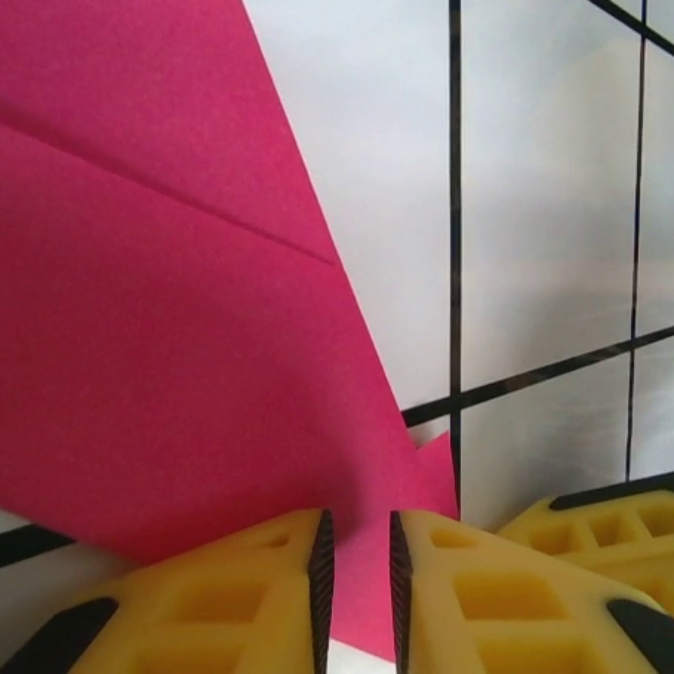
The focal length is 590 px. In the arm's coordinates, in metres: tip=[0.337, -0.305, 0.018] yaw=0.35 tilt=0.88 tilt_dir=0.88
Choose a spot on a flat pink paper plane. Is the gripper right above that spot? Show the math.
Flat pink paper plane: pixel (102, 332)
Spot straight below the gripper: (337, 525)
Gap right in the picture ≈ -0.038 m
Gap up in the picture ≈ 0.034 m
Picture right, in the arm's axes = (cos(yaw), sin(yaw)) = (cos(0.35), sin(0.35)) = (0.939, 0.343)
Picture up, in the arm's axes = (-sin(yaw), cos(yaw)) = (-0.343, 0.939)
Move = gap right × picture right + gap up × picture up = -0.038 × (0.939, 0.343) + 0.034 × (-0.343, 0.939) = (-0.047, 0.019) m
Goal = tip + move = (0.337, -0.305) + (-0.047, 0.019) = (0.290, -0.286) m
Distance to move = √((-0.047)² + 0.019²) = 0.051 m
Lined up (within 0.02 m)? 0.051 ≥ 0.02, so no
